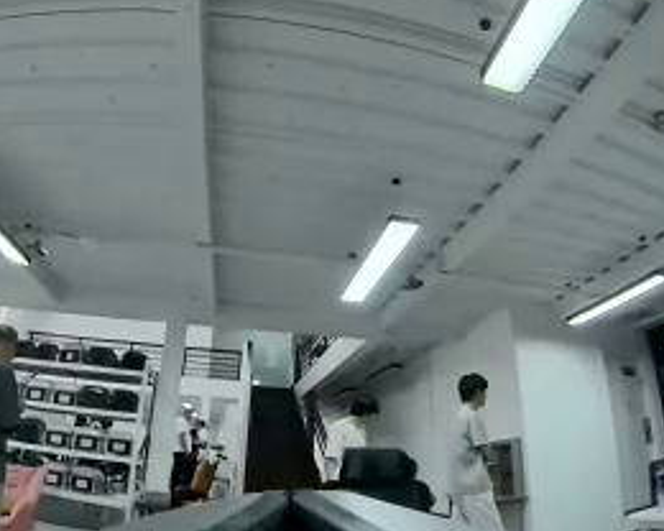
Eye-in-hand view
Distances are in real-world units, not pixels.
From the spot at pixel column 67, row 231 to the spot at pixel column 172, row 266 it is 0.99 metres.
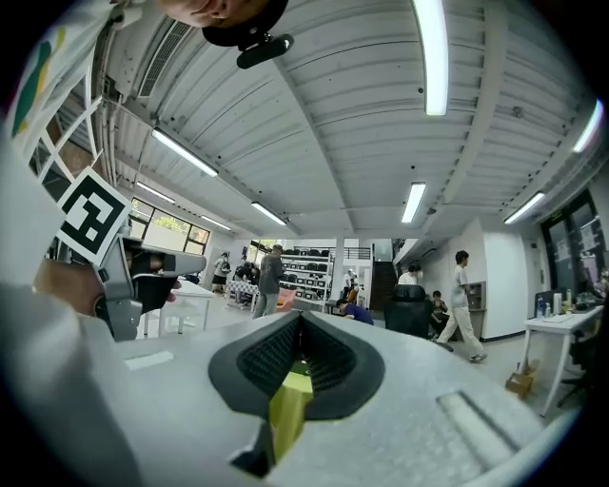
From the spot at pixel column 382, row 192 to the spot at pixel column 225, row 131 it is 2.73 metres.
